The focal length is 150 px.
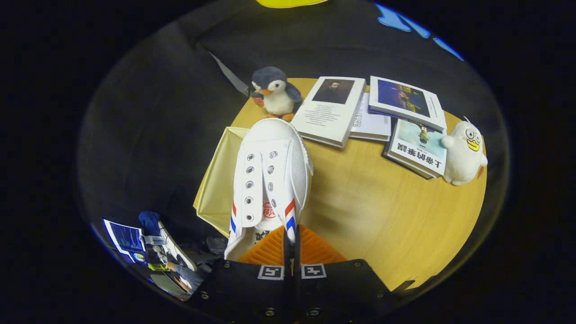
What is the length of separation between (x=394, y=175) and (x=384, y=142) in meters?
0.108

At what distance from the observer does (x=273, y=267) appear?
2.50 inches

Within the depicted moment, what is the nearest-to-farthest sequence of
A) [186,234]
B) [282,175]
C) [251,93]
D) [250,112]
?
[282,175]
[251,93]
[250,112]
[186,234]

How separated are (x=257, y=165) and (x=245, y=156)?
0.063 feet

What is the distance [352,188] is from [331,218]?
10.4 cm

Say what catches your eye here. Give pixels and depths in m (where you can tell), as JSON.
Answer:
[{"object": "plush penguin", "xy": [275, 92], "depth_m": 0.365}, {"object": "pale yellow storage box", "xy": [218, 189], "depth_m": 0.350}, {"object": "white plush duck", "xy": [464, 152]}, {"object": "screen", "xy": [124, 239]}, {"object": "counter", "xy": [382, 216], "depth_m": 0.310}]

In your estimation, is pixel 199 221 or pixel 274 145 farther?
pixel 199 221

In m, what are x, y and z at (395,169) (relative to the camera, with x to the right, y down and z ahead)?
(0.272, 0.005, 0.327)

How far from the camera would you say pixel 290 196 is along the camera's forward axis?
126 mm

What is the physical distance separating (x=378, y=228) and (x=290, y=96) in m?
0.490

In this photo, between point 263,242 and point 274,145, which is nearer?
point 263,242

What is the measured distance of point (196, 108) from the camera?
2.207 ft

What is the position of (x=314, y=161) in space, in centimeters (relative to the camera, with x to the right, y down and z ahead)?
(5.8, -2.1, 41.2)

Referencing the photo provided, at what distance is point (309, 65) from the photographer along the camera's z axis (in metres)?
0.462

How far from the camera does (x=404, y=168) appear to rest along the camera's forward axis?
1.040ft

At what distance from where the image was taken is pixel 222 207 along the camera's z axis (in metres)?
0.363

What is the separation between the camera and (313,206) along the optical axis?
0.380m

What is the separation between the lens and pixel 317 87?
1.329 ft
